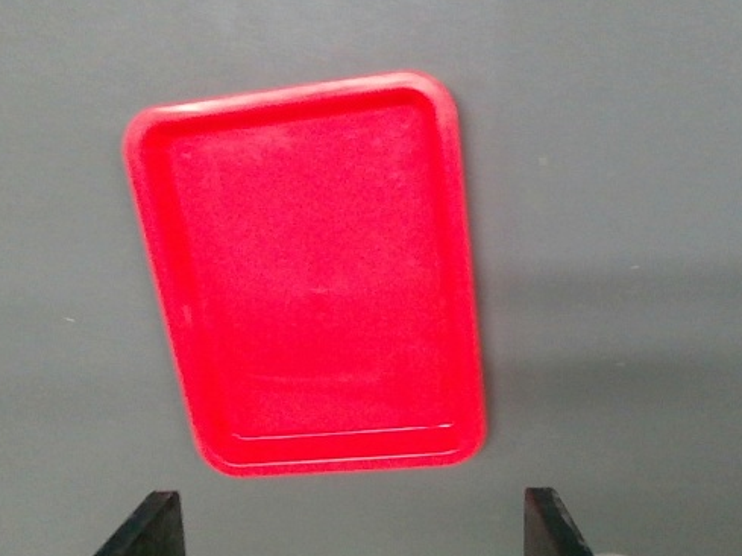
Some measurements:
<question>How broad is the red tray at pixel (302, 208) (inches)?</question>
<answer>~10.4in</answer>
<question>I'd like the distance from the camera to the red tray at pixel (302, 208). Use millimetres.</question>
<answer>~497mm</answer>
